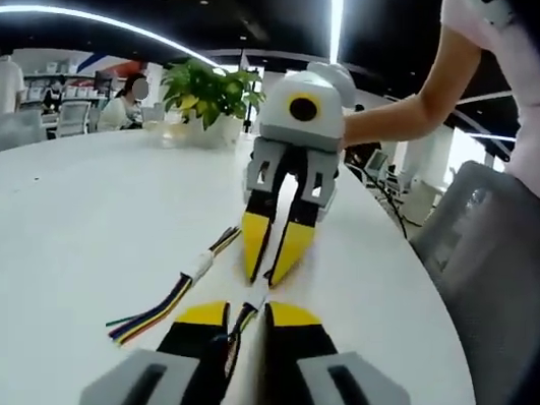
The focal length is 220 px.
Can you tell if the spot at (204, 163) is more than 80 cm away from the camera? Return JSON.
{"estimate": false}

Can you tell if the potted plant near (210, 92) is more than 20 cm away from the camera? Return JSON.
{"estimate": true}

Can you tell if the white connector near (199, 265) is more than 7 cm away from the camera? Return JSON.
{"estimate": true}

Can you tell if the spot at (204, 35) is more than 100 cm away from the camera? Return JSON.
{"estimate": true}

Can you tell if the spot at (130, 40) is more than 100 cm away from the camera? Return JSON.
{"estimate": true}

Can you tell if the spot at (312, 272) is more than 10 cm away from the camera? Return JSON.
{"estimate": true}

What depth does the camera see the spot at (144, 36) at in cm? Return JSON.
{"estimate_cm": 297.9}

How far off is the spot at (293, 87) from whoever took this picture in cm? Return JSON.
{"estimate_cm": 15.8}

